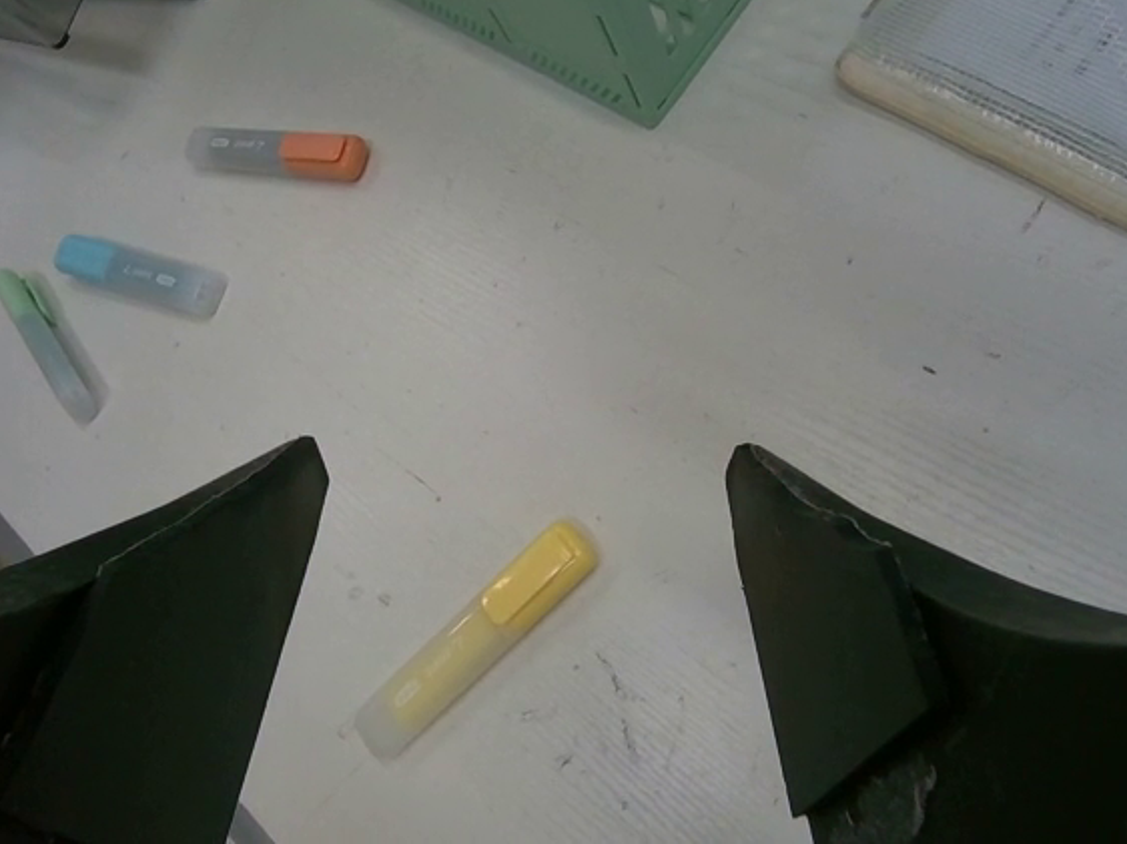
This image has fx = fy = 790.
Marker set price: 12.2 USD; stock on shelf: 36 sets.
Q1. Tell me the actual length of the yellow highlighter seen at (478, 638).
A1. 0.125 m

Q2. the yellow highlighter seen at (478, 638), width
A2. 0.023 m

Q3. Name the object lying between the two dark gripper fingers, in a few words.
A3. The yellow highlighter.

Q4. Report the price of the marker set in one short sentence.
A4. The marker set costs 12.2 USD.

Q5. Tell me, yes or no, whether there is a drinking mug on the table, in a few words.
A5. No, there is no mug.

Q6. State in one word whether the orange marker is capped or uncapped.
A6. Capped

